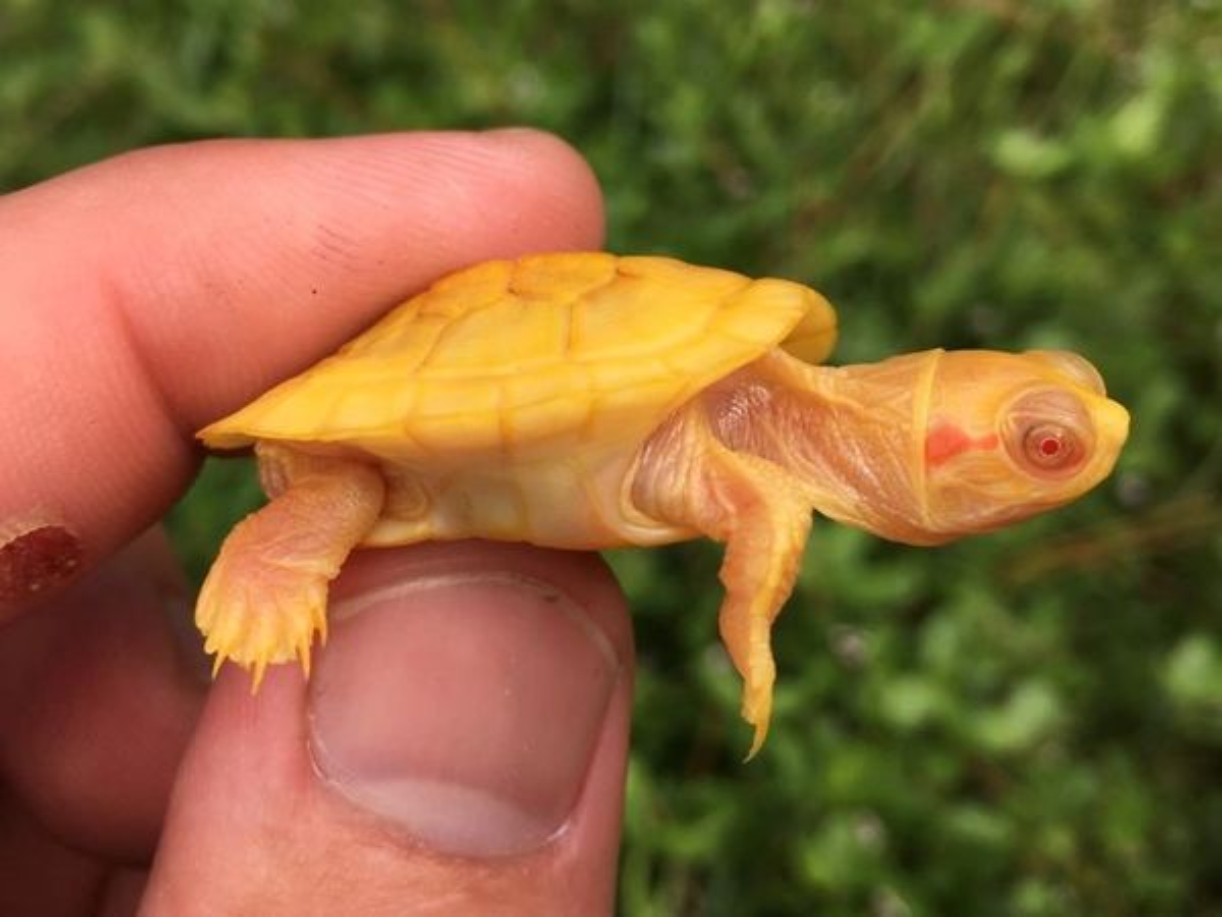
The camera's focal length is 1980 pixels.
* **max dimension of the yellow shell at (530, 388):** 1.2 inches
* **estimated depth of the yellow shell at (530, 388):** 3.7 inches
